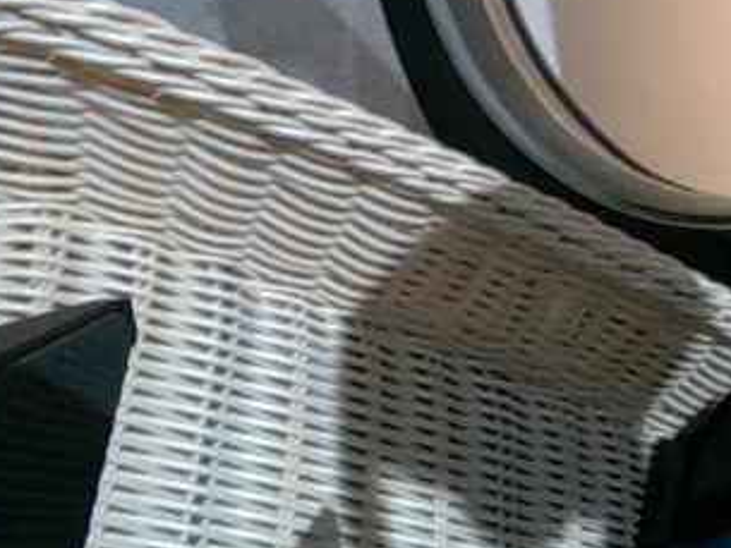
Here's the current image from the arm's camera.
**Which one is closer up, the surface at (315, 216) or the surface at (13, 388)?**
surface at (13, 388)

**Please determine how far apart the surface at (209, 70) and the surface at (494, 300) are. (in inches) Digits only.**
4.2

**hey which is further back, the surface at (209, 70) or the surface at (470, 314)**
surface at (470, 314)

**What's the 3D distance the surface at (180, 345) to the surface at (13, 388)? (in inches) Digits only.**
6.3

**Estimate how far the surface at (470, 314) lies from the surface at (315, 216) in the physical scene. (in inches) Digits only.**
2.3

